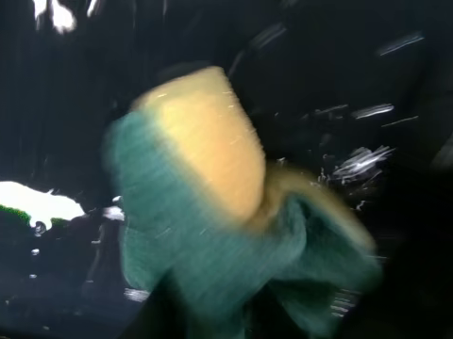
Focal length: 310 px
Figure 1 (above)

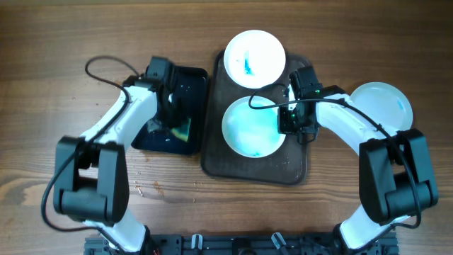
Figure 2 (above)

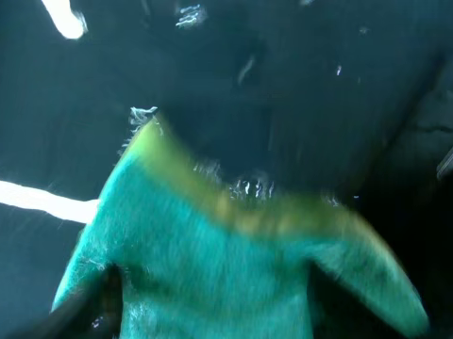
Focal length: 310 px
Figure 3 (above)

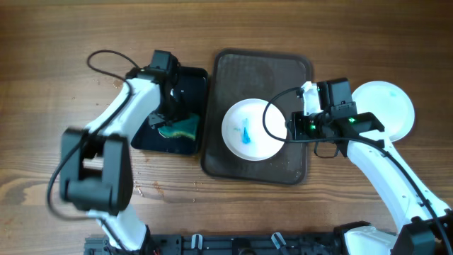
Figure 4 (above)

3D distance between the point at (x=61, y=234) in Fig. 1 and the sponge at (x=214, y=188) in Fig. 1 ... 3 in.
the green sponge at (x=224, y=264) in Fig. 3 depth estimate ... 4 in.
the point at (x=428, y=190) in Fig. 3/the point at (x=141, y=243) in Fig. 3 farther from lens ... The point at (x=428, y=190) in Fig. 3.
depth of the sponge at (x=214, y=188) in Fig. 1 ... 3 in.
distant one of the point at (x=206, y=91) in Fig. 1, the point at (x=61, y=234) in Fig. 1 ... The point at (x=61, y=234) in Fig. 1.
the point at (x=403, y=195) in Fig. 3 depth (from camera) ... 5 in.
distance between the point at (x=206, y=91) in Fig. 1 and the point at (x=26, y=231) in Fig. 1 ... 3 in.
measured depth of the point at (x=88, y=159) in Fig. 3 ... 4 in.
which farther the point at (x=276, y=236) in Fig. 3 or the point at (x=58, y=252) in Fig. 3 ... The point at (x=58, y=252) in Fig. 3.
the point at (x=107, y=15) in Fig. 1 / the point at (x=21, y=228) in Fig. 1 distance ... 3 in.
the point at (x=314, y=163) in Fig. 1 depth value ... 4 in.
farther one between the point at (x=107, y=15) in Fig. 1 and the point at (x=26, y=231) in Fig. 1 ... The point at (x=26, y=231) in Fig. 1.
